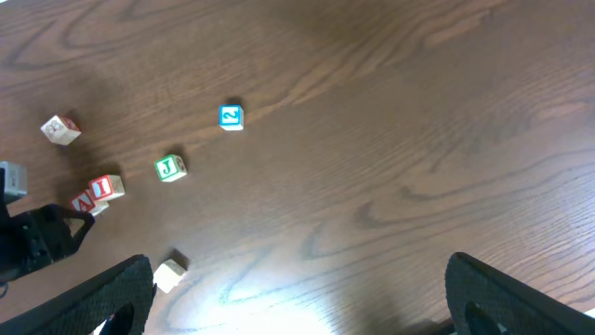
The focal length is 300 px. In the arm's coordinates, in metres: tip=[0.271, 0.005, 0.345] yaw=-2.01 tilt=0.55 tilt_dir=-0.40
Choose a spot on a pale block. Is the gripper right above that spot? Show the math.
Pale block: pixel (106, 186)
Where the gripper would land: (301, 217)
Offset right in the image ≈ -0.278 m
Offset up in the image ≈ 0.043 m
Image right, in the arm's axes = (cos(yaw), sin(yaw)) = (cos(-2.01), sin(-2.01)) = (-0.425, -0.905)
Image up, in the arm's axes = (-sin(yaw), cos(yaw)) = (0.905, -0.425)
Move = offset right * image right + offset up * image up = -0.278 * (-0.425, -0.905) + 0.043 * (0.905, -0.425) = (0.157, 0.233) m
Target = tip + move = (0.271, 0.005) + (0.157, 0.233) = (0.428, 0.238) m
Length of the move = sqrt(0.157^2 + 0.233^2) = 0.281 m
Lined up (within 0.02 m)? 0.281 >= 0.02, so no
